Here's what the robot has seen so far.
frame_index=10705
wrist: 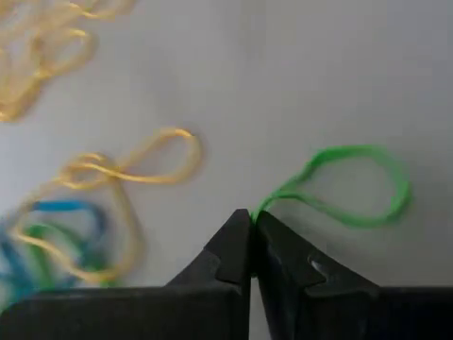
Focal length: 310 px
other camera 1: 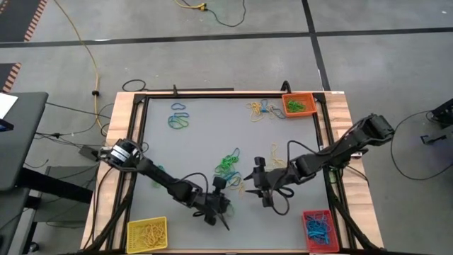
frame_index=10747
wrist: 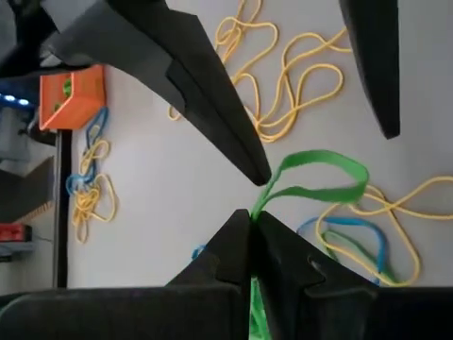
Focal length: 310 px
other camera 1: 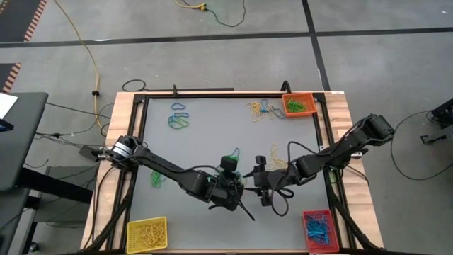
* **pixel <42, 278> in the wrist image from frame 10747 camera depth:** 2.497 m
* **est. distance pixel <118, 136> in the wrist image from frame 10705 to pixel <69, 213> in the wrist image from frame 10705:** 0.047 m
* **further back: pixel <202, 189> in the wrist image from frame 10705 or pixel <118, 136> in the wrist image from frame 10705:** pixel <118, 136> in the wrist image from frame 10705
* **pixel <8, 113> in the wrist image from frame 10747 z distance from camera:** 3.270 m
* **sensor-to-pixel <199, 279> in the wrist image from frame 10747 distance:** 0.060 m
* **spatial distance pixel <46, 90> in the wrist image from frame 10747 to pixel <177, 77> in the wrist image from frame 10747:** 0.519 m
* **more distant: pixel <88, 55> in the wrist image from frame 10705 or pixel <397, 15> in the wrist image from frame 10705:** pixel <88, 55> in the wrist image from frame 10705
